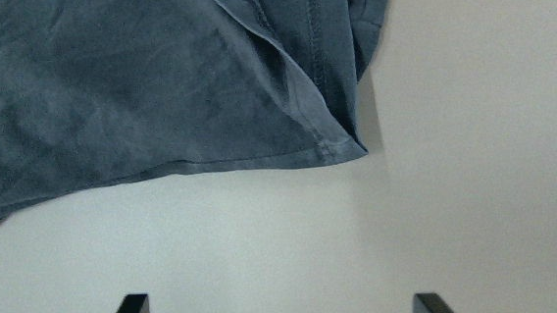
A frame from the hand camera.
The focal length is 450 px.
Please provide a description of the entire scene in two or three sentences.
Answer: A piece of dark blue-grey fabric with stitched seams lies partly folded on a plain, pale surface, extending beyond the upper and left edges of the view. One corner of the fabric points towards the right, and much of the surface is bare. Two dark tips, apparently those of the gripper, are visible along the bottom edge.
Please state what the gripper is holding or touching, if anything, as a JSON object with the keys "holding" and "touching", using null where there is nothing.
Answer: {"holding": null, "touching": null}
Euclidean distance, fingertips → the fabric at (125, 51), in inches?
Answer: About 7.5 inches
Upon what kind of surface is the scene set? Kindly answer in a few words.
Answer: A plain, pale, smooth surface.
